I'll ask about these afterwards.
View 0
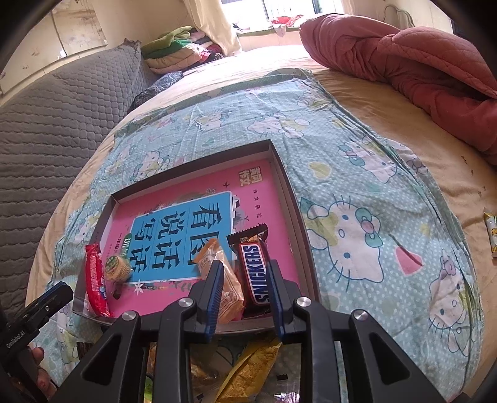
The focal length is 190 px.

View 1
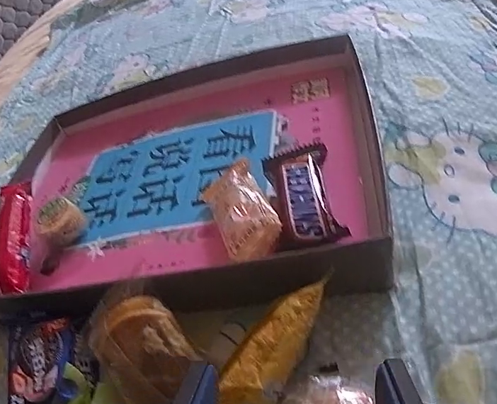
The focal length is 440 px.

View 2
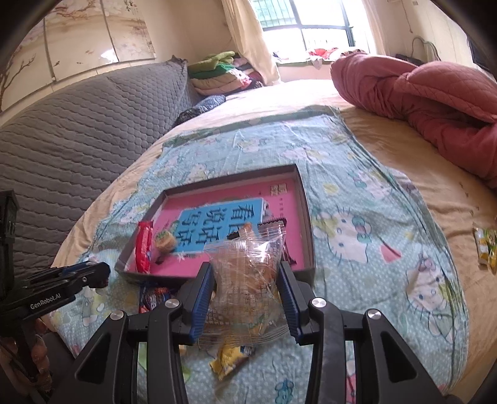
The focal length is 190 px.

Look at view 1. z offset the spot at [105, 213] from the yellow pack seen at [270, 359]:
141 mm
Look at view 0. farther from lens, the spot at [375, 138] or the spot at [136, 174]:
the spot at [136, 174]
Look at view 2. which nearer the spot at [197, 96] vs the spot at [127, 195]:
the spot at [127, 195]
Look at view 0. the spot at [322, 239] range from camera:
180 mm
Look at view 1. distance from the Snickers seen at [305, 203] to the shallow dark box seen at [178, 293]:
81 mm
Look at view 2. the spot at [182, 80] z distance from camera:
1261 mm
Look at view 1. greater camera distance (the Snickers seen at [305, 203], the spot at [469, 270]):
the Snickers seen at [305, 203]
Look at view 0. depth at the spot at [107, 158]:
473 mm
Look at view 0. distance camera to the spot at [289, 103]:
377 mm
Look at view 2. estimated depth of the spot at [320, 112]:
593 mm
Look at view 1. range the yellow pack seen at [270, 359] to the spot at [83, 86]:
464 mm
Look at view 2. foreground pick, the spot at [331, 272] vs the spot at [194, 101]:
the spot at [331, 272]
